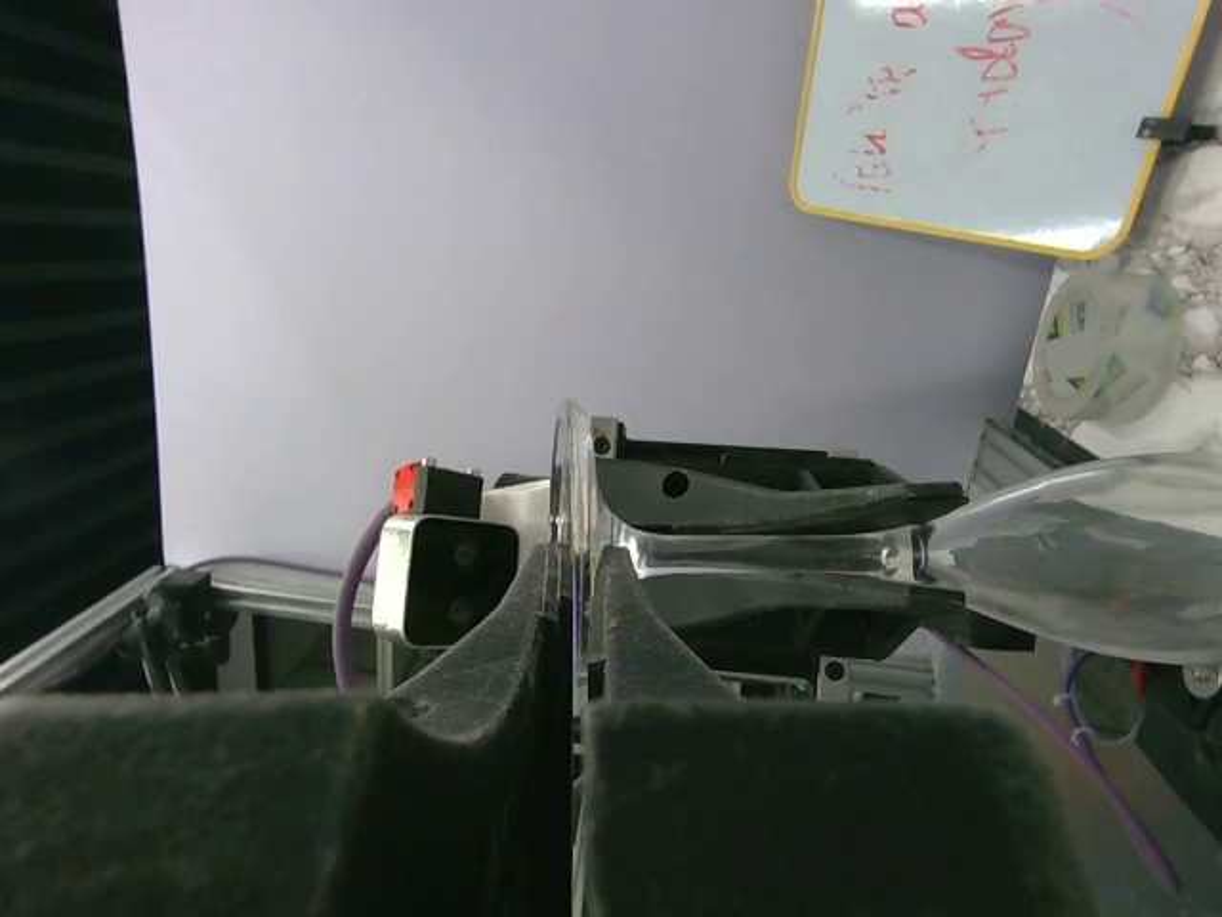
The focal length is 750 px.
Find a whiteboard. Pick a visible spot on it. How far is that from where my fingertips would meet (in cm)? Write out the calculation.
Where the fingertips would meet: at (587, 562), depth: about 14.9 cm
Whiteboard: at (961, 119), depth: about 57.8 cm
Forward = object depth - fingertip depth = 57.8 - 14.9 = 42.9 cm
Right of the fingertips: about 27.5 cm
Down from the fingertips: about -28.8 cm
Straight-line distance = sqrt(forward^2 + right^2 + down^2) = sqrt(42.9^2 + 27.5^2 + (-28.8)^2) = 58.5 cm
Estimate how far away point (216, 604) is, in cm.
86.2
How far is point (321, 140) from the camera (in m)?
0.748
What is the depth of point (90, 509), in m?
2.223
